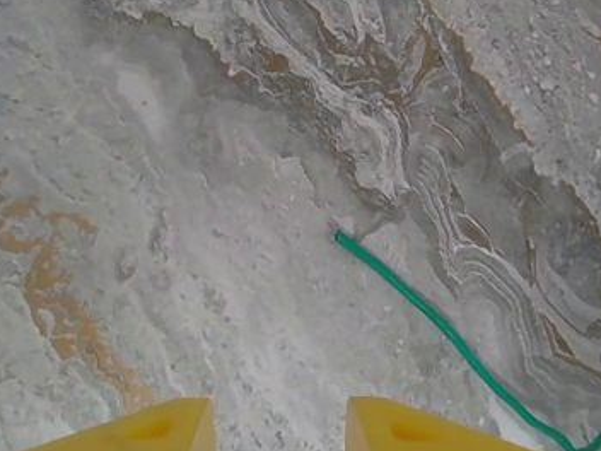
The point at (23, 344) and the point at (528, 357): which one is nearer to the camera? the point at (23, 344)
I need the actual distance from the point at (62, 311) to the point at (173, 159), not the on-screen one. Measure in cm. 4.2 cm
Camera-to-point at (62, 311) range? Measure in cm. 14.6 cm
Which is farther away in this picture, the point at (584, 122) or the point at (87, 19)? the point at (584, 122)
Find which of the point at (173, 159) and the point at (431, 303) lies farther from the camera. the point at (431, 303)
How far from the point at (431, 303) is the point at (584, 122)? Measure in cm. 8.5 cm
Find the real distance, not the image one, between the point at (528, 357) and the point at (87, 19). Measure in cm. 16.4 cm
